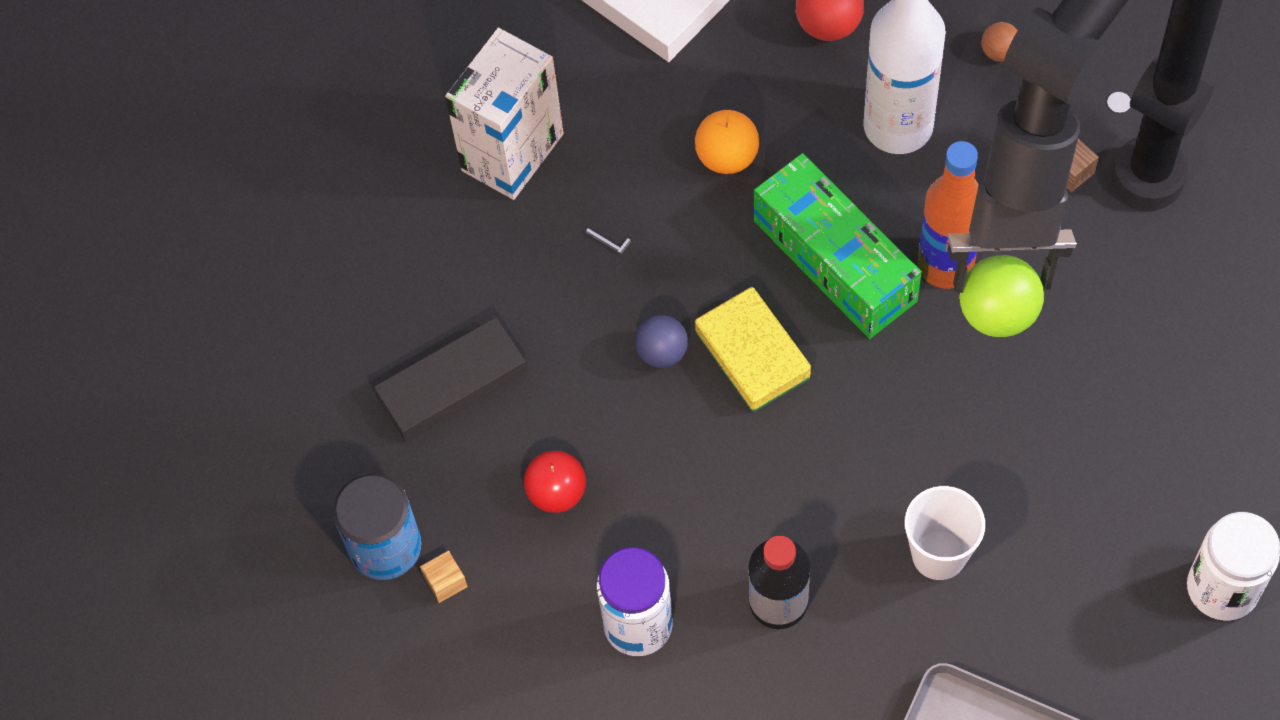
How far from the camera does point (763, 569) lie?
2366mm

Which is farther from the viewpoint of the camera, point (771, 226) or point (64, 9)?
point (64, 9)

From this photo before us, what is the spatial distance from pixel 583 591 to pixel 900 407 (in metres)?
0.38

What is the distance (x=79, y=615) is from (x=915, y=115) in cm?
100.4

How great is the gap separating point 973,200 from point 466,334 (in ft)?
1.77

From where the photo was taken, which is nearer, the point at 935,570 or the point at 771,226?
the point at 935,570

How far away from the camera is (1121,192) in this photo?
103.81 inches

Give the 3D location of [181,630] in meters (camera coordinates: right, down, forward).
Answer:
(-0.460, 0.271, 2.491)

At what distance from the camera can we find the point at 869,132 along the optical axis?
268.2 cm

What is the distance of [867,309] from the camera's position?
2.54 m

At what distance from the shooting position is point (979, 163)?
2.68 metres

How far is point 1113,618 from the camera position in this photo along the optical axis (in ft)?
8.05

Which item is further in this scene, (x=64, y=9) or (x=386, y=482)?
(x=64, y=9)

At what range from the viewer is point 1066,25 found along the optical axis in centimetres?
205.4

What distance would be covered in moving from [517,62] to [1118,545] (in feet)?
2.58

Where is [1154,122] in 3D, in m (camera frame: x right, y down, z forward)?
(0.521, -0.241, 2.516)

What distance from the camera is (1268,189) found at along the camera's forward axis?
2.65 metres
